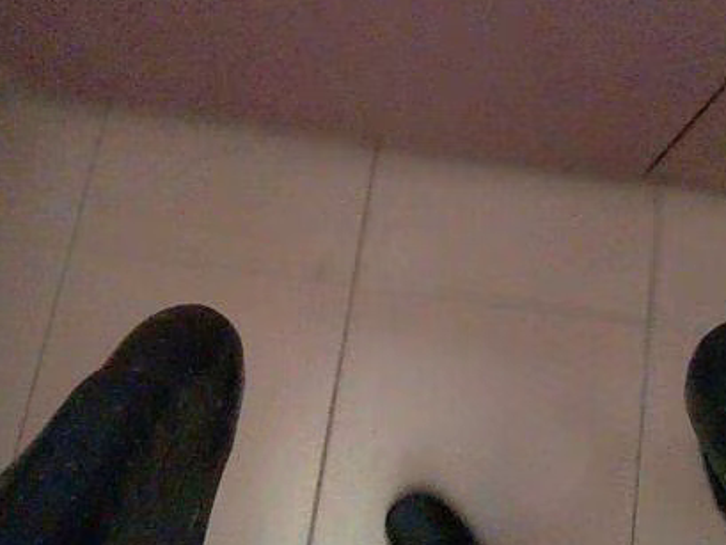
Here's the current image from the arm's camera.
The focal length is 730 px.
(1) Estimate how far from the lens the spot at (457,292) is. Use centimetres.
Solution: 70.3 centimetres
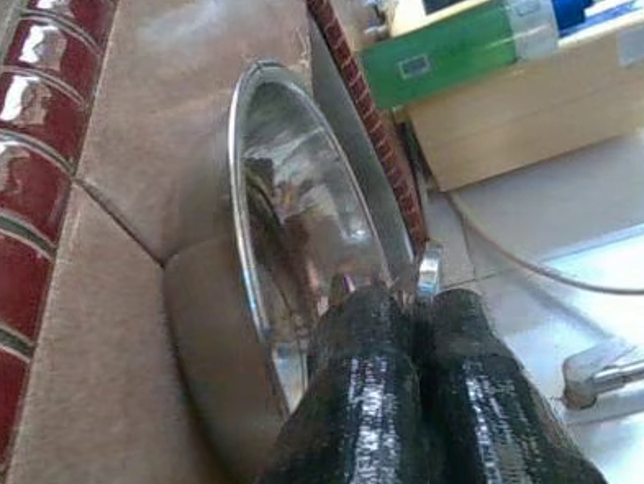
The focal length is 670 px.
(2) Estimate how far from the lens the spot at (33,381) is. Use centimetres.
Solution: 11.3 centimetres
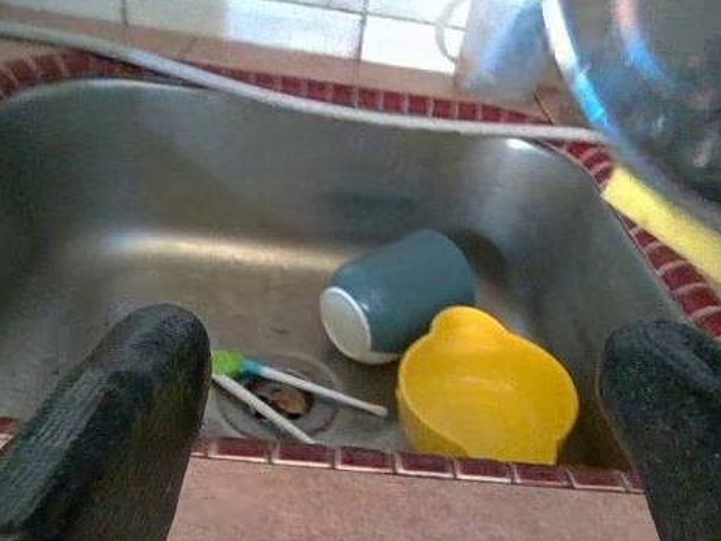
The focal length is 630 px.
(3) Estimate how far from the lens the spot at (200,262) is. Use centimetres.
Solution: 51.6 centimetres
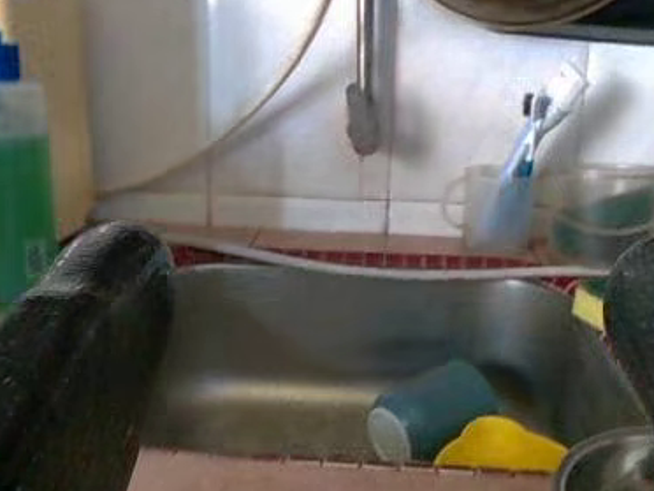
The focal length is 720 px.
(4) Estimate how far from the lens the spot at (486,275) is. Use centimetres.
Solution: 66.7 centimetres
